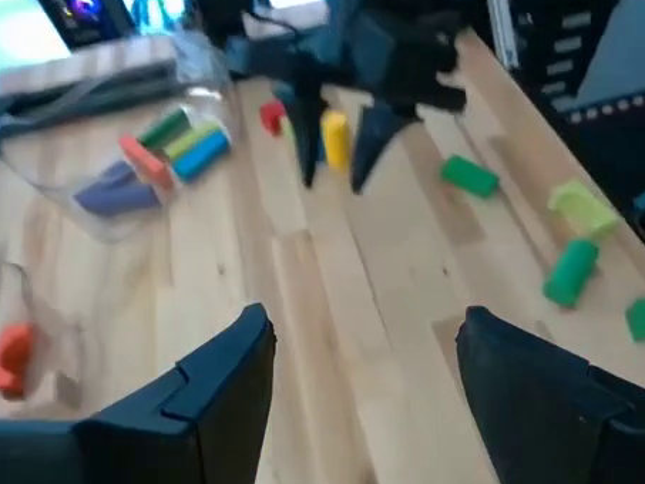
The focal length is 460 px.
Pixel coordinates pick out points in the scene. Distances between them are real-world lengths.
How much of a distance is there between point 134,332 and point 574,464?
459mm

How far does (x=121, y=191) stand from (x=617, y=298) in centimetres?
53.5

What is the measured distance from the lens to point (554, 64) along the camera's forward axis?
0.77 metres

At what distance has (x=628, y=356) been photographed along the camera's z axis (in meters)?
0.39

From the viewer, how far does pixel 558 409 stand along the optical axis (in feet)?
0.22

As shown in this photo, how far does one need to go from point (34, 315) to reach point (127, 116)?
1.030 ft

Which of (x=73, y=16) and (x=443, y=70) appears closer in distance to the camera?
(x=443, y=70)

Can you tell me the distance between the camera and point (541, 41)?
2.412ft

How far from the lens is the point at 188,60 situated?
2.167 feet

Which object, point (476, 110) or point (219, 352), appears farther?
point (476, 110)

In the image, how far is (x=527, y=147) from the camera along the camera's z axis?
1.788ft

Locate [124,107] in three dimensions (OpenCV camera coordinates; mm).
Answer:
(-287, -194, 667)

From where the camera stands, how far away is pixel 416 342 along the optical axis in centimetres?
42.3

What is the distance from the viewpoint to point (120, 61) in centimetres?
73.0

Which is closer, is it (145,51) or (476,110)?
(476,110)

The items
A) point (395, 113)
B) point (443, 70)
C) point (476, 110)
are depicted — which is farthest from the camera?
point (476, 110)

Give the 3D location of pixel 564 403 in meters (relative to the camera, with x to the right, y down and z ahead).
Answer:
(0.035, 0.023, 0.065)

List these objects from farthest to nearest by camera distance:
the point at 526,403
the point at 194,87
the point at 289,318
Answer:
the point at 194,87
the point at 289,318
the point at 526,403

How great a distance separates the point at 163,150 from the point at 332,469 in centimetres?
43.0

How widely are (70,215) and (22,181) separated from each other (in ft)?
0.37

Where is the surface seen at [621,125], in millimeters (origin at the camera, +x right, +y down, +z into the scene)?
(1070, -415, 1644)

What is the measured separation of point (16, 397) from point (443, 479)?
379 mm

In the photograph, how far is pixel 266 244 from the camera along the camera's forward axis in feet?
1.66
